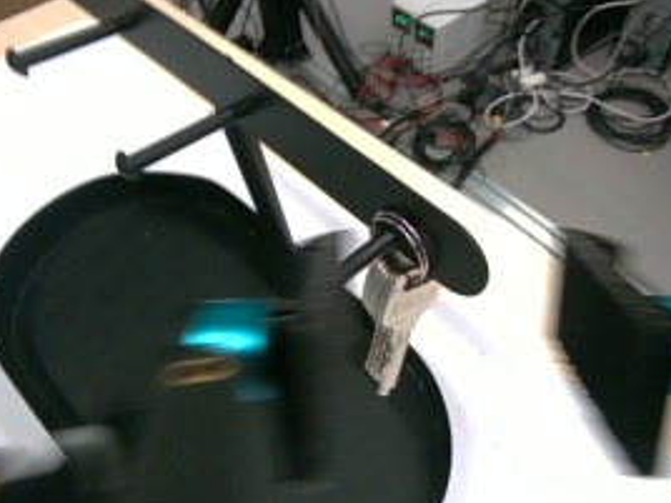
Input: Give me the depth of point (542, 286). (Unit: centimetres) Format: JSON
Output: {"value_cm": 33.2}
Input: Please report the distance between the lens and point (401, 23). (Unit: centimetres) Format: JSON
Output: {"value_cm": 145.0}
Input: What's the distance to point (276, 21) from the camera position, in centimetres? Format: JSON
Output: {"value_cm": 130.4}
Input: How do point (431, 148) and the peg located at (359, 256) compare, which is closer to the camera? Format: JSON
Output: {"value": "peg located at (359, 256)"}
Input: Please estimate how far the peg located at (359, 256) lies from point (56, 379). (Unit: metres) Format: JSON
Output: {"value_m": 0.259}
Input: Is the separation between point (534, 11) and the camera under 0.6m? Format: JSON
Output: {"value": false}
